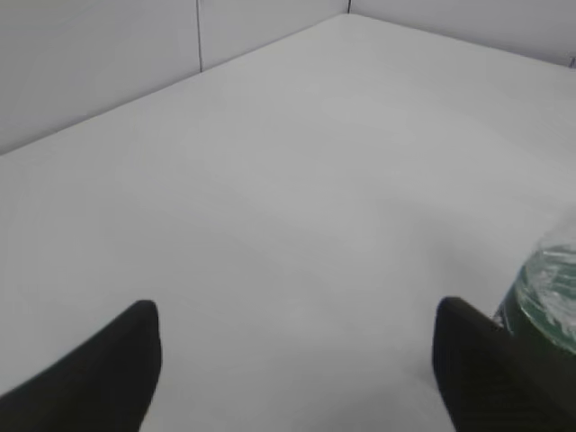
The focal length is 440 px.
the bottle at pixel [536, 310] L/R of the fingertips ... right
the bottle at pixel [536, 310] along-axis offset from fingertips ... 0.076 meters
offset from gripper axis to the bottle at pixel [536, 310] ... 0.112 meters to the right and 0.045 meters down
